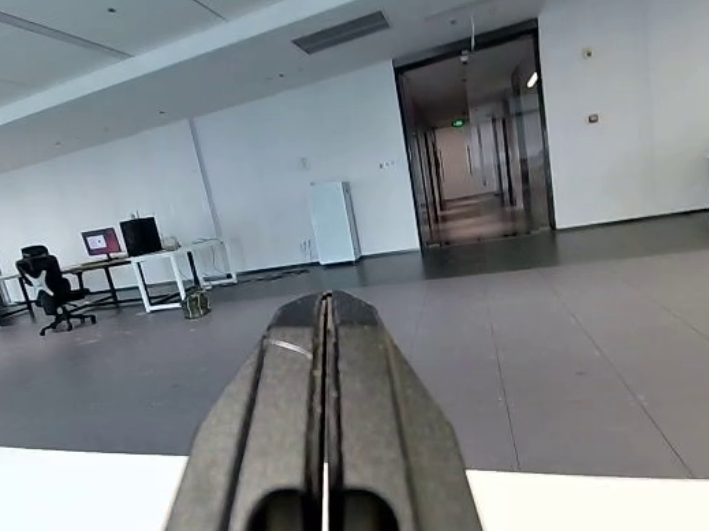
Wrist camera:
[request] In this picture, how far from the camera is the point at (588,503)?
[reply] 361 millimeters
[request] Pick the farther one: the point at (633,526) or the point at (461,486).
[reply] The point at (633,526)
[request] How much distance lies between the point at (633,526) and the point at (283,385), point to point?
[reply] 396 millimeters
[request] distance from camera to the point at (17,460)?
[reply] 578 millimeters
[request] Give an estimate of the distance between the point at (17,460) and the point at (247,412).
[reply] 754 millimeters
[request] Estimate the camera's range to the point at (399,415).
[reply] 63 millimeters
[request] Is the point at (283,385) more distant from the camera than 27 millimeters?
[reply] Yes
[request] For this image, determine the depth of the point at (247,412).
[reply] 62 millimeters
